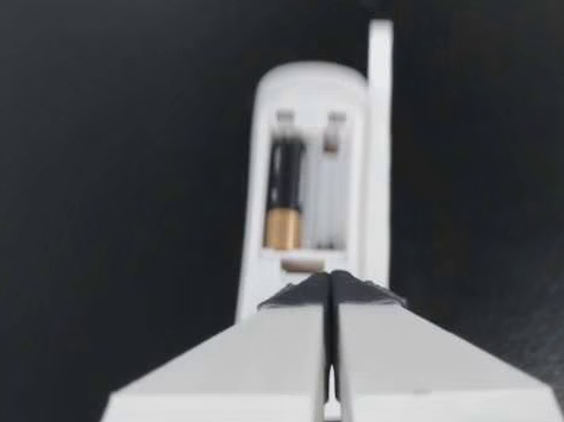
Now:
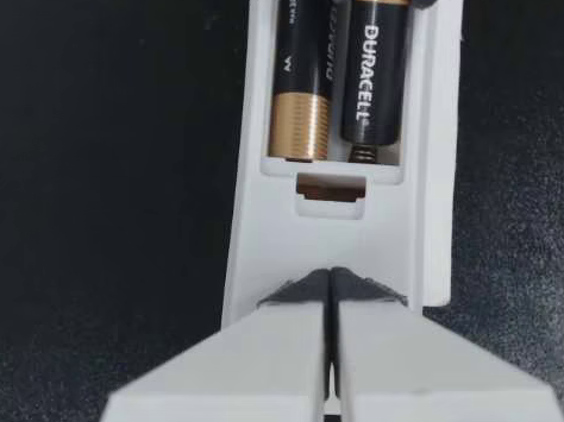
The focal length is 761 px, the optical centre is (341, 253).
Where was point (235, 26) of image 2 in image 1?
[242, 180]
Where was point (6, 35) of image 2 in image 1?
[94, 189]
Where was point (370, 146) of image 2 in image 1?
[328, 240]
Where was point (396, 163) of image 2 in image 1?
[344, 247]
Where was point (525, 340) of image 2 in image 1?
hidden
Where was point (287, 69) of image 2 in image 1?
[275, 196]
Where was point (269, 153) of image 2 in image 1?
[263, 245]
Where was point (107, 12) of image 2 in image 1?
[160, 174]
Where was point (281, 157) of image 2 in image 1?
[271, 247]
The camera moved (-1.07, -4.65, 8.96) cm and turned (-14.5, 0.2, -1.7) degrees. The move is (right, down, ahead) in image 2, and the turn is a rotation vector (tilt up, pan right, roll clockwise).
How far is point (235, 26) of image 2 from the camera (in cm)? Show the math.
Same point in image 1: (242, 180)
Lens distortion: small
With the camera's turn undone = (242, 180) rotated by (14.5, -0.2, 1.7) degrees = (239, -27)
Shift in y = -27 − 26 = -53 px
Pixels from centre = -27 − 253 = -280 px
Depth = (focal length × move down − pixels from centre × move ahead) ÷ shift = (761 × (-4.65) − (-280) × 8.96) ÷ (-53) = (-3538.65 − (-2508.8)) ÷ (-53) = -1029.85 ÷ (-53) = 19.4 cm
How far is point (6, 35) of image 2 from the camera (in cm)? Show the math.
Same point in image 1: (94, 189)
Lens distortion: small
With the camera's turn undone = (94, 189) rotated by (14.5, -0.2, 1.7) degrees = (82, -22)
Shift in x = 82 − 6 = 76 px
Pixels from centre = 82 − 341 = -259 px
Depth = (focal length × move right − pixels from centre × move ahead) ÷ shift = (761 × (-1.07) − (-259) × 8.96) ÷ 76 = (-814.27 − (-2320.64)) ÷ 76 = 1506.37 ÷ 76 = 19.8 cm
